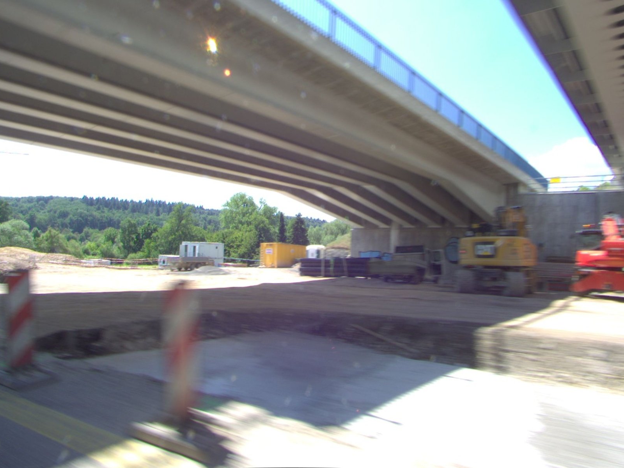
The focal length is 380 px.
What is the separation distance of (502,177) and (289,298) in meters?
17.4

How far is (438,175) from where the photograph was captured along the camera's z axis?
19003 mm

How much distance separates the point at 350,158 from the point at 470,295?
7.78 metres

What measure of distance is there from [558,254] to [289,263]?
24.9 m

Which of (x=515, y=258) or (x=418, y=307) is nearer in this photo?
(x=418, y=307)

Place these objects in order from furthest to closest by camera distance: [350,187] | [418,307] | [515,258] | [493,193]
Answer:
[493,193]
[350,187]
[515,258]
[418,307]

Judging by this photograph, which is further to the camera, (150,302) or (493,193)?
(493,193)

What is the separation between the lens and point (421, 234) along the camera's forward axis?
95.8 feet

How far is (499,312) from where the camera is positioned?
490 inches

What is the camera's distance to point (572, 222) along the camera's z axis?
82.1 ft

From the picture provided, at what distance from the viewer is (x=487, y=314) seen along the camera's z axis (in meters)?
11.8

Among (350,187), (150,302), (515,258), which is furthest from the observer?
(350,187)

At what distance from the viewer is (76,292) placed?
13600 millimetres

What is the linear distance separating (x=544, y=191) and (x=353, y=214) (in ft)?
47.8

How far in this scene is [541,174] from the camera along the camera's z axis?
30.1m

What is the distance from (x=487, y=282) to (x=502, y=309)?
397 centimetres

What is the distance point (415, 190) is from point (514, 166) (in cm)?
717

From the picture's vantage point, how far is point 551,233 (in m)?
25.5

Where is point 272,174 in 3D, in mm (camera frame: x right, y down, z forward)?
(-2220, -3203, 21401)

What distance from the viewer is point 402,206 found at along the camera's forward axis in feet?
82.0

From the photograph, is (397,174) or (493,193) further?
(493,193)

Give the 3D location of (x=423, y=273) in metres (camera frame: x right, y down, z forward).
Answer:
(6.47, 2.22, 22.64)

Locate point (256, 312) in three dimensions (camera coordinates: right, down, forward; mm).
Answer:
(-1565, 2112, 10542)
